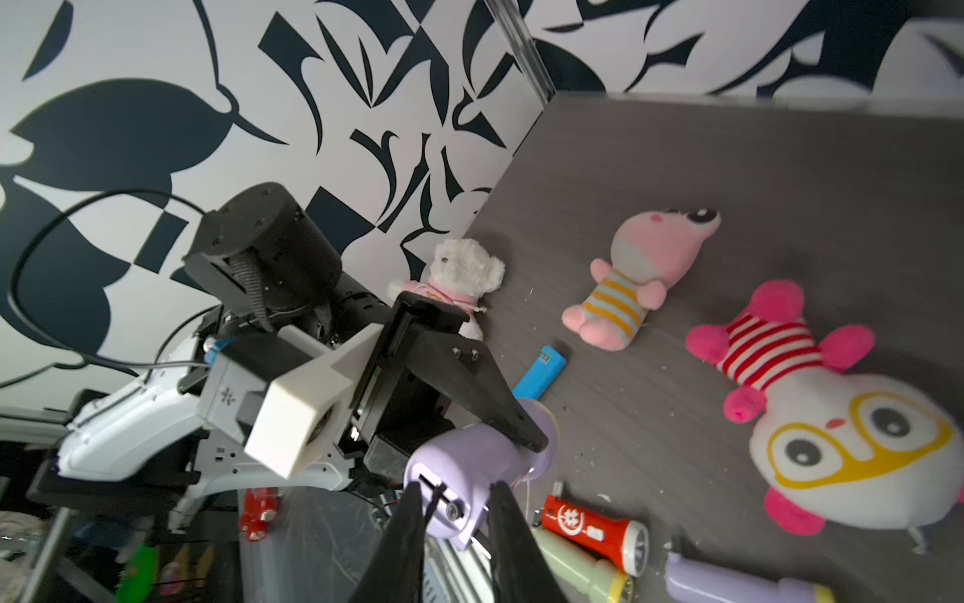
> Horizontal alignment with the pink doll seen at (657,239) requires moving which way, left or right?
right
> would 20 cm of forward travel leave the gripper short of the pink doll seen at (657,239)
Yes.
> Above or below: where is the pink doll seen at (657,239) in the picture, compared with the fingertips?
Above.
